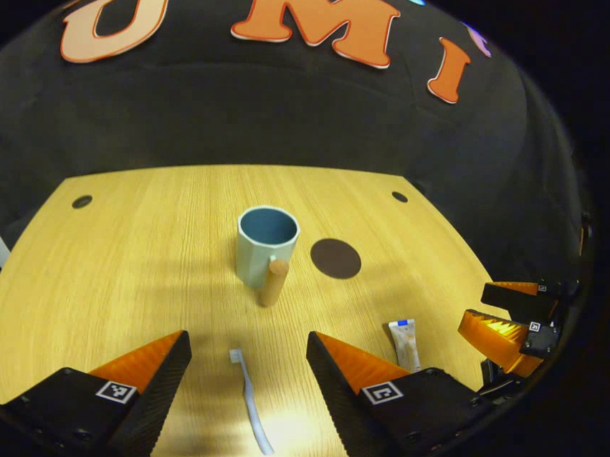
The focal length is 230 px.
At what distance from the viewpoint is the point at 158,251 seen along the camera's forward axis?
28.9 cm

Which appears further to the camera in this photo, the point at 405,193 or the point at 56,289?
the point at 405,193

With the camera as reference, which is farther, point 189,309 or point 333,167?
point 333,167

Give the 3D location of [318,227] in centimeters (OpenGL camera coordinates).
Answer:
(2.5, 0.2, -41.4)

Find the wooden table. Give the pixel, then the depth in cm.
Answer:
[135,276], 24.0 cm

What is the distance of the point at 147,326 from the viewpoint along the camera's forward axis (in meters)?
0.19

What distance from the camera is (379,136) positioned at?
57.4 centimetres

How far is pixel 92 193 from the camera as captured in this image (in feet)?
1.13

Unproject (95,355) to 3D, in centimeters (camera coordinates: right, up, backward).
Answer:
(-22.1, -16.6, -13.5)

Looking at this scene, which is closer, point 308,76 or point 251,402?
point 251,402

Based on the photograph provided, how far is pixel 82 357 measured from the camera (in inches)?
4.84

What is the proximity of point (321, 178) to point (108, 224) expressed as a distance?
495 millimetres

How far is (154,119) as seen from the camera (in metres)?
0.37

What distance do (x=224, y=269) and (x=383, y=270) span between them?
25.7cm

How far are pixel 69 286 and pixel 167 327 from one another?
17.7 centimetres

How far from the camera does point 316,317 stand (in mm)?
270

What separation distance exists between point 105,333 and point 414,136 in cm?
82.2

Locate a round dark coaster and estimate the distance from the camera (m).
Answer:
[335,258], 0.363 m

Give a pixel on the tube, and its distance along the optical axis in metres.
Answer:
(406, 344), 0.257 metres

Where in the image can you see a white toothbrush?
[249, 399]

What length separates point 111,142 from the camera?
362 mm

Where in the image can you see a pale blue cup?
(267, 246)
